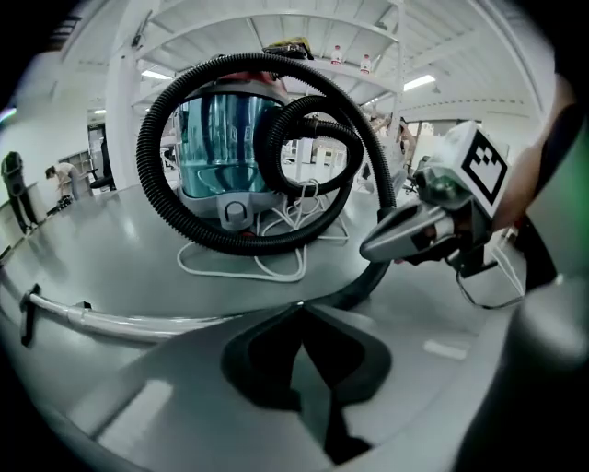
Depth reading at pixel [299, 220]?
approximately 0.371 m
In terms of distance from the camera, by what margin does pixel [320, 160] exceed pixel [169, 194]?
approximately 3.709 m
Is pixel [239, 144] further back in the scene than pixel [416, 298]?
yes
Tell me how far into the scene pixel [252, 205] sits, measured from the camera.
approximately 0.302 m
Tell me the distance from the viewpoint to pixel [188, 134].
approximately 0.208 m
